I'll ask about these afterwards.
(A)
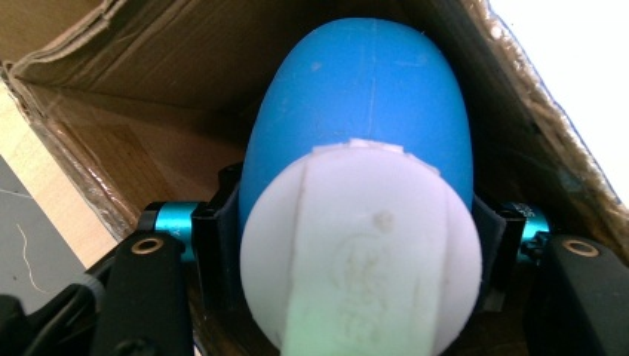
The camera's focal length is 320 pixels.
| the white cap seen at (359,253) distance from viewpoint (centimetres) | 5.7 |
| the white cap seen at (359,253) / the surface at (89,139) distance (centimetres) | 8.0 |
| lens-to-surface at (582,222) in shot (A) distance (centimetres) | 6.7 |
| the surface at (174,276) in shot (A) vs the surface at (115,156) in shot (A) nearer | surface at (174,276) in shot (A) |
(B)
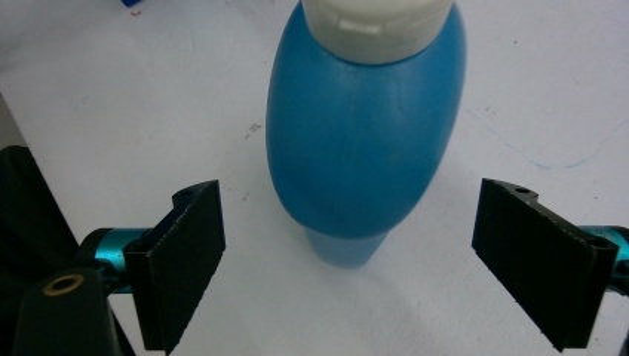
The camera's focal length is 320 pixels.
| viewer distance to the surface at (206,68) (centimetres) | 29.1 |
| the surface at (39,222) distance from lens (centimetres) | 27.1 |
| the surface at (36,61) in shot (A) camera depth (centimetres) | 7.3 |
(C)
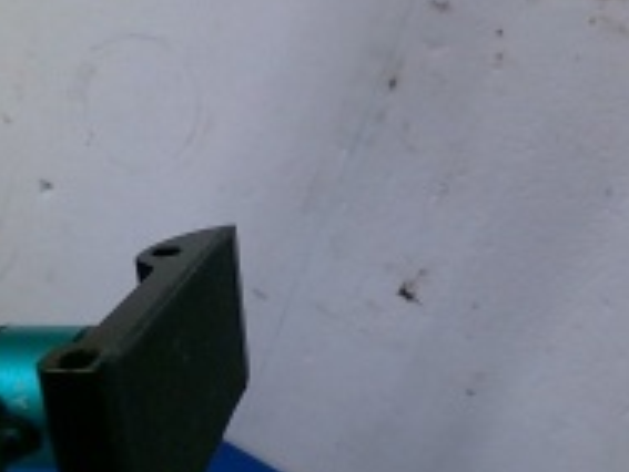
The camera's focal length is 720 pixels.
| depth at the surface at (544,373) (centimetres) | 24.6 |
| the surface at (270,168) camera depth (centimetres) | 27.9 |
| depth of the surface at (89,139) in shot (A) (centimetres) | 8.7 |
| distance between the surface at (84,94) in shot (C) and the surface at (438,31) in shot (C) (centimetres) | 14.3 |
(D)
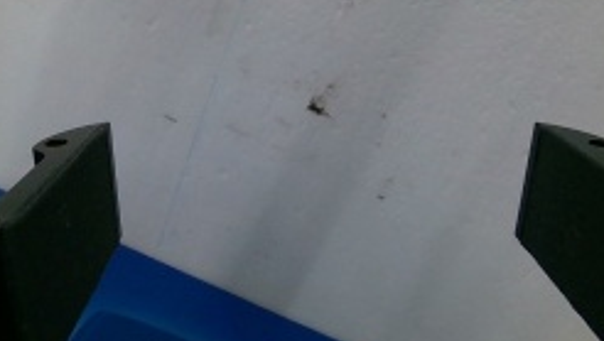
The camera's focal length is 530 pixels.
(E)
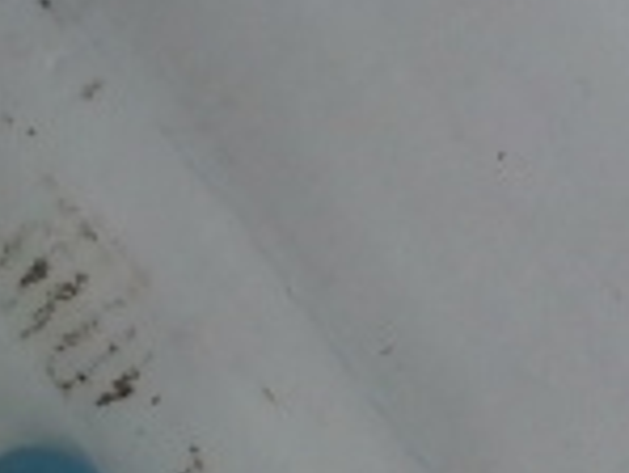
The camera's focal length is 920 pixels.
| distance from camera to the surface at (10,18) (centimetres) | 28.8 |
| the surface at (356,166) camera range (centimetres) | 29.6 |
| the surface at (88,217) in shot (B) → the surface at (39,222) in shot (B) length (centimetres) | 5.9 |
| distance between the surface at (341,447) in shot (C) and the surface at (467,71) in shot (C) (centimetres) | 14.7 |
